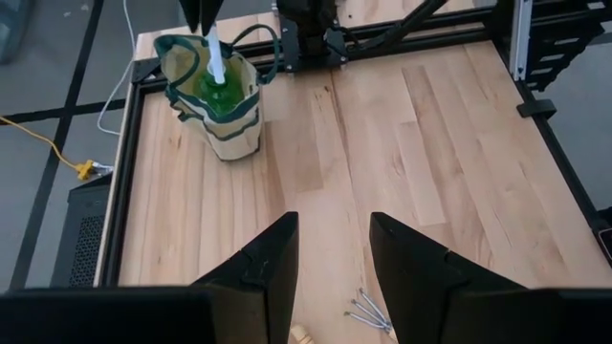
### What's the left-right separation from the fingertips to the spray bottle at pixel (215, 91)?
Something like 0.153 m left.

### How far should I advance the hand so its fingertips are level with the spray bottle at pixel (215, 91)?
Still 0.389 m.

